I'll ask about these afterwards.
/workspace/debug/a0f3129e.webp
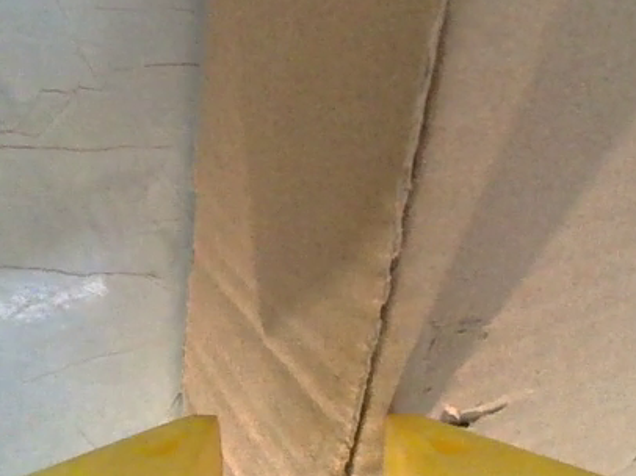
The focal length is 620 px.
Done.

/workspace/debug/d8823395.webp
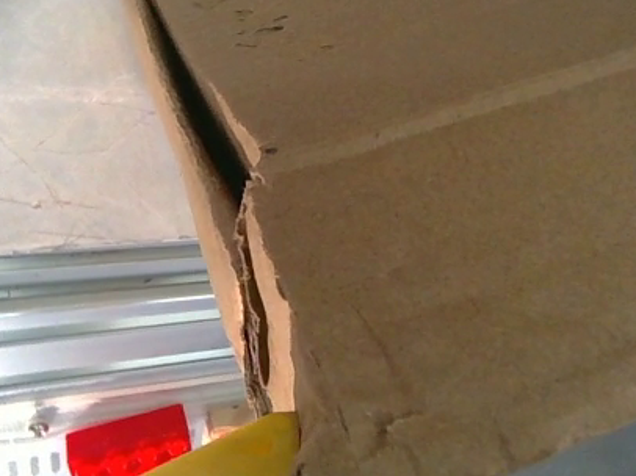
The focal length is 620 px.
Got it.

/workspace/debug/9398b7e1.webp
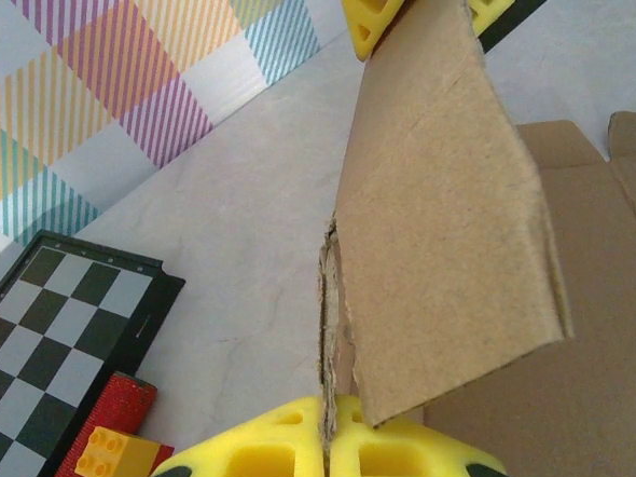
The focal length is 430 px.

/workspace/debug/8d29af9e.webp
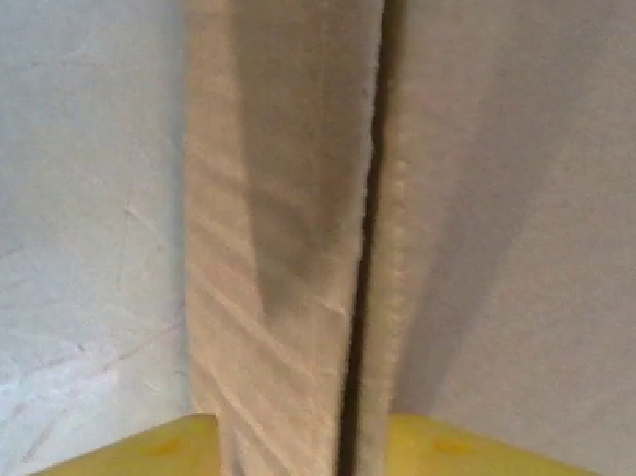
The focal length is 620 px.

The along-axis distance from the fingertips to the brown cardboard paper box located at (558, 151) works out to 10 cm.
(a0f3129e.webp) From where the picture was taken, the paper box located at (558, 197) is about 10 cm away.
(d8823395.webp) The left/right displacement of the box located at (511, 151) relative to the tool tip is 4 cm to the right.
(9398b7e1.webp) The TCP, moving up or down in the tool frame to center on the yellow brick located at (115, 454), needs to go 17 cm down.
